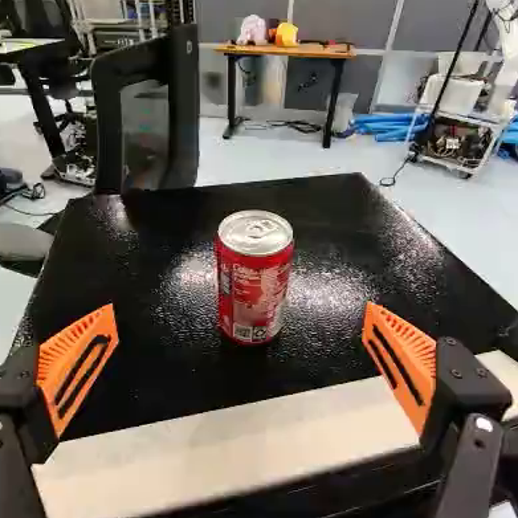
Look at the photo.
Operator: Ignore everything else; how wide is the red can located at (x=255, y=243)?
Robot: Somewhere near 2.1 inches.
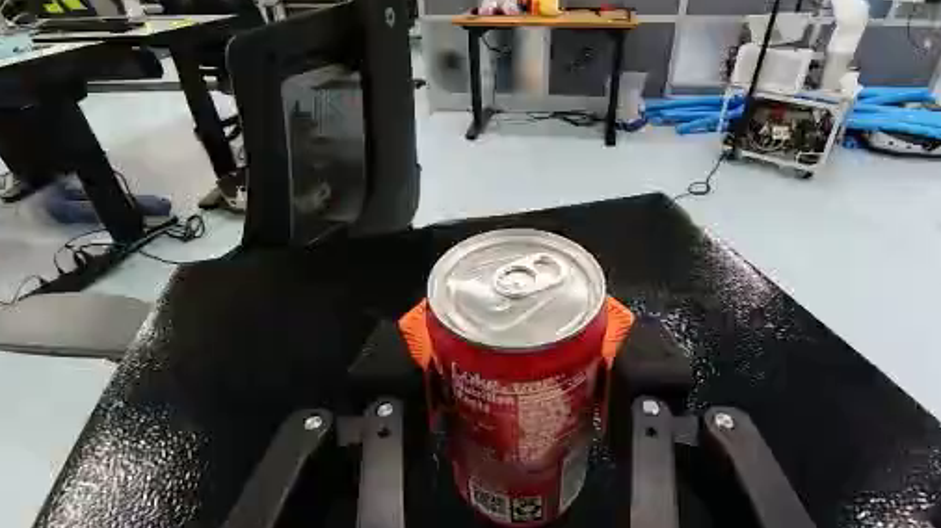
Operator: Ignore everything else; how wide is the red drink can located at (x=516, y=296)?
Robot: Somewhere near 1.8 inches.
